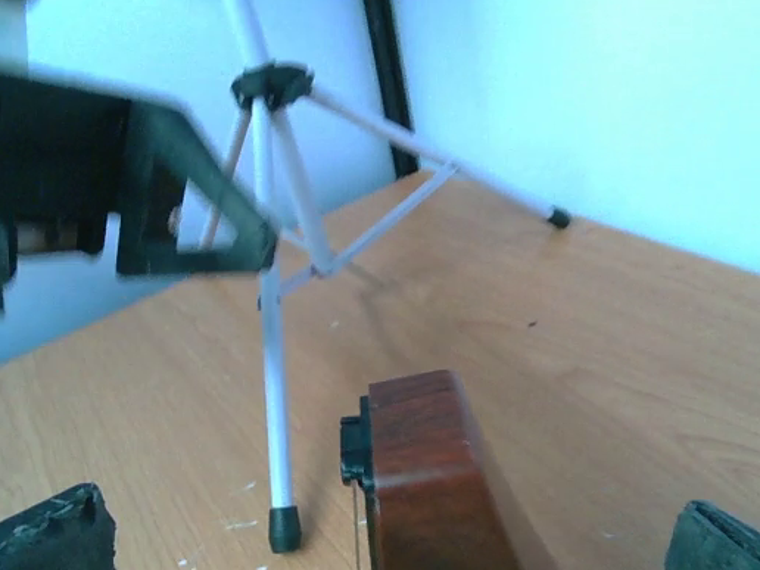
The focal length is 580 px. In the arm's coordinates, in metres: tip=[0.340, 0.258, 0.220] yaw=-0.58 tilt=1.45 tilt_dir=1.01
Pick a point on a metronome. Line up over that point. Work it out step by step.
Metronome: at (448, 544)
Where the gripper would land: below the picture
Offset right in the picture ≈ 0.007 m
Offset up in the picture ≈ 0.022 m
Picture right, in the arm's axes = (cos(yaw), sin(yaw)) = (cos(-0.58), sin(-0.58)) = (0.836, -0.548)
Picture up, in the arm's axes = (-sin(yaw), cos(yaw)) = (0.548, 0.836)
Move = offset right * picture right + offset up * picture up = 0.007 * (0.836, -0.548) + 0.022 * (0.548, 0.836) = (0.018, 0.015) m
New position = tip + move = (0.340, 0.258) + (0.018, 0.015) = (0.358, 0.273) m
Distance to move = sqrt(0.018^2 + 0.015^2) = 0.023 m
Lined up already (within 0.02 m)? 0.023 >= 0.02, so no
